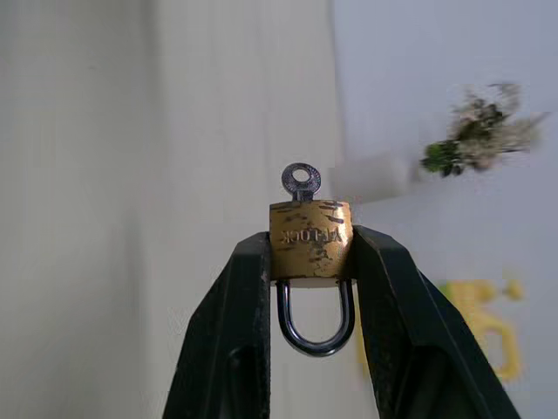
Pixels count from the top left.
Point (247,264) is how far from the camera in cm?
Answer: About 7.7 cm.
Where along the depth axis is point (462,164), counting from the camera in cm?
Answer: 60.2 cm or so.
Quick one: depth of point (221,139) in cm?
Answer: I'd say 26.2 cm.
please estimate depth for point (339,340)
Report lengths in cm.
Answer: Point (339,340) sits about 8.8 cm away.
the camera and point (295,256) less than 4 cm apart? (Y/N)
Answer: N
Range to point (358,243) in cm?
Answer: 9.1 cm, roughly.
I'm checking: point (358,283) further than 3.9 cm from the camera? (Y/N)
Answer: Y
